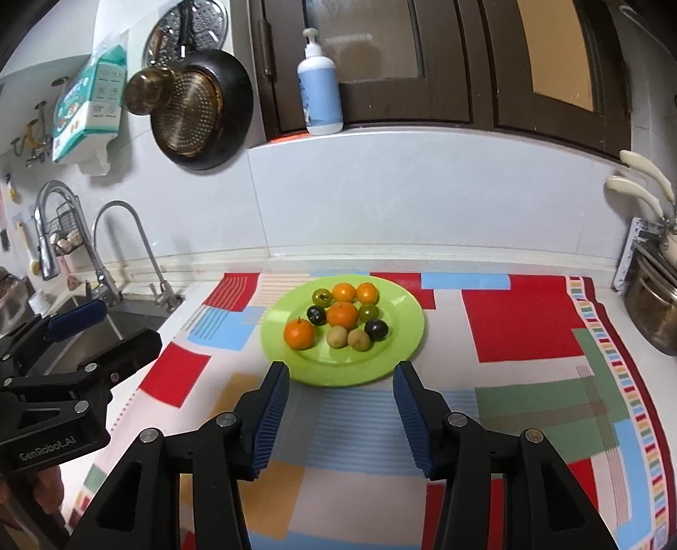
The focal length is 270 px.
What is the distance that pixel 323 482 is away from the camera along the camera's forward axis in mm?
191

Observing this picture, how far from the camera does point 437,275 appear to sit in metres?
0.430

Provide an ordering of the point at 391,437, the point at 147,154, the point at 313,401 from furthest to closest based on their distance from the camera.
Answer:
the point at 147,154 → the point at 313,401 → the point at 391,437

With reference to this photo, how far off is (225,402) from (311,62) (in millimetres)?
482

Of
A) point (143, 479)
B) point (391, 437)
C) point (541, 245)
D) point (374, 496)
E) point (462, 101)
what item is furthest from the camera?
point (541, 245)

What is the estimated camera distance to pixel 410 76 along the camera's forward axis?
367mm

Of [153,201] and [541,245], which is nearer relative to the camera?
[541,245]

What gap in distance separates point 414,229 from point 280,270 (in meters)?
0.250

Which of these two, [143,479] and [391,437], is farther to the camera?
[391,437]

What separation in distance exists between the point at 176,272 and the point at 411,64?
652 mm

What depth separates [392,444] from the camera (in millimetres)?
218

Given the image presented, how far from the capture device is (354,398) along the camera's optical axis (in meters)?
0.271

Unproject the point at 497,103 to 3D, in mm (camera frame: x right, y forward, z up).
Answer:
(265, 334, 297)

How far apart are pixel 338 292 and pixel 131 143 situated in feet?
1.828

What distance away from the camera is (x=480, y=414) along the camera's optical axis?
0.745 feet

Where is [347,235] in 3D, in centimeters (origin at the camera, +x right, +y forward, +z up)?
(1.6, 45.5, 6.7)

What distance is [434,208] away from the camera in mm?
399

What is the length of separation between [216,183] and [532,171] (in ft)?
1.761

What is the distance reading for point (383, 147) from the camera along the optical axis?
36.7 cm

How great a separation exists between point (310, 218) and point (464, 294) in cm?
28.1

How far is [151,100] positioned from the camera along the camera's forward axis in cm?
29.4

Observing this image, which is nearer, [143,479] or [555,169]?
[143,479]

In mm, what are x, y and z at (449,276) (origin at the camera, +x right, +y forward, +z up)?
(182, 424, -1)
